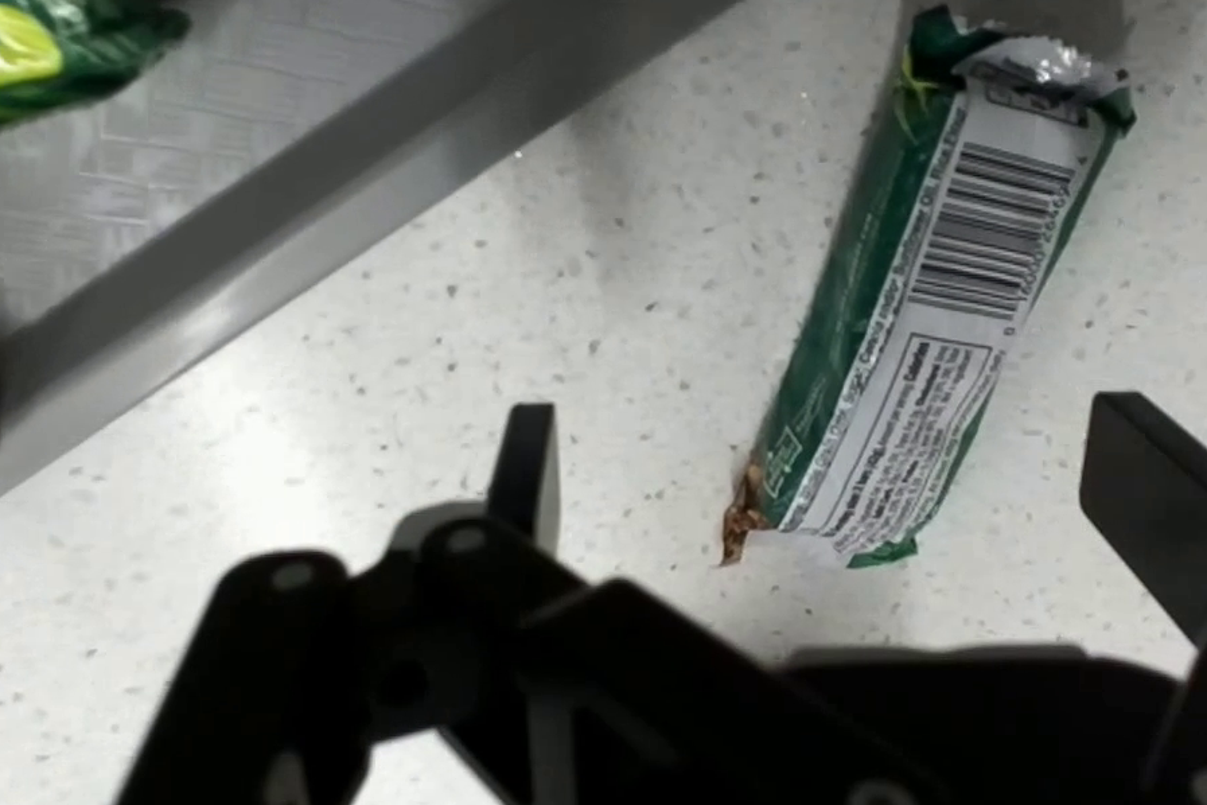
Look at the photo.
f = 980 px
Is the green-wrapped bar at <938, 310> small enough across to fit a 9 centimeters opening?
yes

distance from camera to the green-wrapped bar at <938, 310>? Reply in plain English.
The distance from the camera to the green-wrapped bar at <938, 310> is 19.0 centimeters.

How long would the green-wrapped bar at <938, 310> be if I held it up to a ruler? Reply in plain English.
A ruler laid along the green-wrapped bar at <938, 310> would read about 11.0 centimeters.

